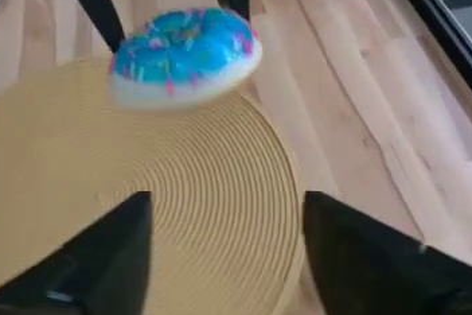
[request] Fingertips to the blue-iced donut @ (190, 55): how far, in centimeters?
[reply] 4
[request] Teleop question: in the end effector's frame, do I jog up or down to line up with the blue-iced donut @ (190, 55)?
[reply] up
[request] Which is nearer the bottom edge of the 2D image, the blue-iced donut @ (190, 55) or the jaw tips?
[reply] the jaw tips
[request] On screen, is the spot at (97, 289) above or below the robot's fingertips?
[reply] below
